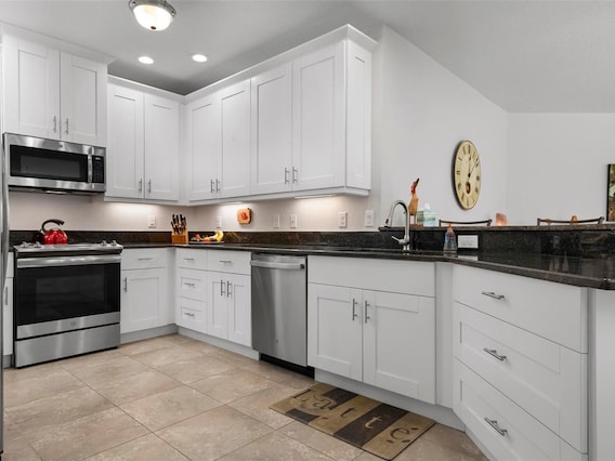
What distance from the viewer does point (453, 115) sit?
4.16 metres

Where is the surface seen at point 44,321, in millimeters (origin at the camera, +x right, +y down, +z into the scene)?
(-2074, 723, 3021)

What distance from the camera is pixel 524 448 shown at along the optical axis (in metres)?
1.40

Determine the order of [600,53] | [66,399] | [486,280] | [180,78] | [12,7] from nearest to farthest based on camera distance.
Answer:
[486,280] → [66,399] → [12,7] → [600,53] → [180,78]

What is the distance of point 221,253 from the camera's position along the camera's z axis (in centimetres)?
331

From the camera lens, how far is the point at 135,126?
3.95 meters

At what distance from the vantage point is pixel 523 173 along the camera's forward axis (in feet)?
17.5

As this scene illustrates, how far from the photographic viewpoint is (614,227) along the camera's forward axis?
1.82m

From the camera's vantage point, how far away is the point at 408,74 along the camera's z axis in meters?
3.41

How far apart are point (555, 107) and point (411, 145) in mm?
3040

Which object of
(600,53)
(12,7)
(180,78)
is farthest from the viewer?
(180,78)

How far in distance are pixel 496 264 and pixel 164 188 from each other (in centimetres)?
355

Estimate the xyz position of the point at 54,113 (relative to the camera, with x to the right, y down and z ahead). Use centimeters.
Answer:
(-222, -103, 336)

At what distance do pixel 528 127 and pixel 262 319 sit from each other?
184 inches

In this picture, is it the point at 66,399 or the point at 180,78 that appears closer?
the point at 66,399

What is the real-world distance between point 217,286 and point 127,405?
1.26m

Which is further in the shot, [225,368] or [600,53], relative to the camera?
[600,53]

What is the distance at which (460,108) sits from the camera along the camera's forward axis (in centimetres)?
430

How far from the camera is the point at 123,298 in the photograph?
11.5ft

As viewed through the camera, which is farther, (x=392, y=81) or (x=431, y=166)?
(x=431, y=166)

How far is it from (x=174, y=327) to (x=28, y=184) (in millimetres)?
1845

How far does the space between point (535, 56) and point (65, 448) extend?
4.60m

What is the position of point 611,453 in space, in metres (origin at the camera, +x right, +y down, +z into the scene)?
(0.86, 0.63, 1.10)
